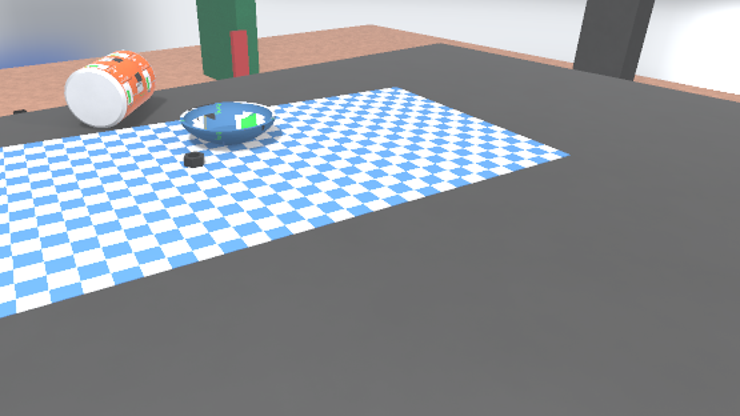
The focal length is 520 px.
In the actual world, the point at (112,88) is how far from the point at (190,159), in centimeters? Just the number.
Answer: 17
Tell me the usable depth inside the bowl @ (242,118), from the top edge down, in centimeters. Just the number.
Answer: 2
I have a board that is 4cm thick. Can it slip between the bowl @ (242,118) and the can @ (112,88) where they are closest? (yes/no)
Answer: yes
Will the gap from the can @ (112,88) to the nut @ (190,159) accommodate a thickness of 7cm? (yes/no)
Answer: yes
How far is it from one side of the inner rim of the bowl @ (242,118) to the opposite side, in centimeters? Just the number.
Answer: 10
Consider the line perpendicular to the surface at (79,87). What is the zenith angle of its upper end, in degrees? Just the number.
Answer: 90
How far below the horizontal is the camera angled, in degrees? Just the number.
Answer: 28
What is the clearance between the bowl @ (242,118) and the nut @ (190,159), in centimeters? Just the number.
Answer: 2
